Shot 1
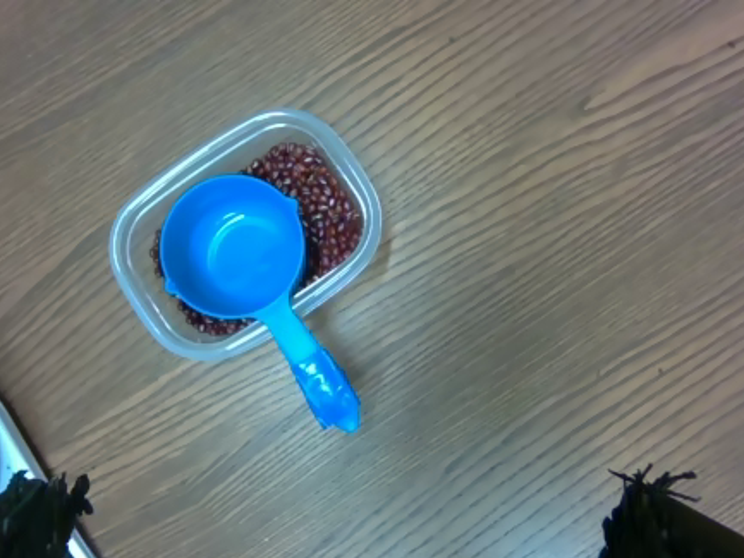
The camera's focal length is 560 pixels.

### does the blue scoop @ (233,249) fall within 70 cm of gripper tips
Yes

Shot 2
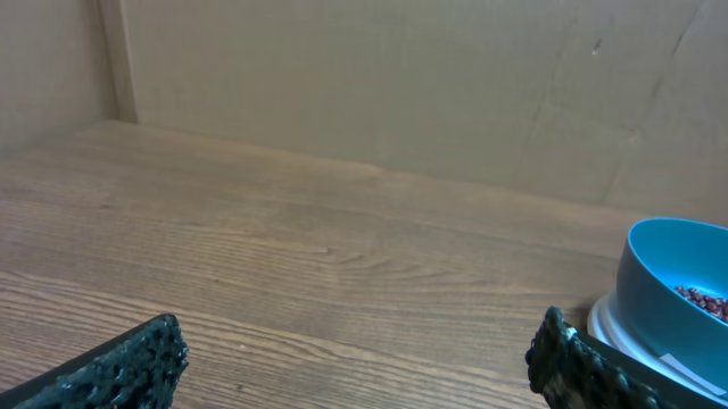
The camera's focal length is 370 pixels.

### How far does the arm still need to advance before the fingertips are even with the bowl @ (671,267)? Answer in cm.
About 21.9 cm

